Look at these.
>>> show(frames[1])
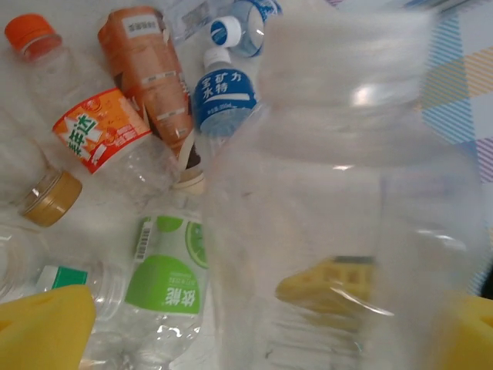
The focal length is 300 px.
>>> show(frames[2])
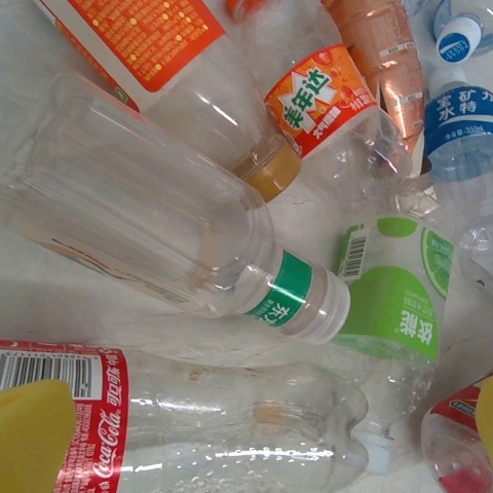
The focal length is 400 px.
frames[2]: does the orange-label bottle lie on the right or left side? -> right
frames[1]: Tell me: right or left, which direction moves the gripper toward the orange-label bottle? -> left
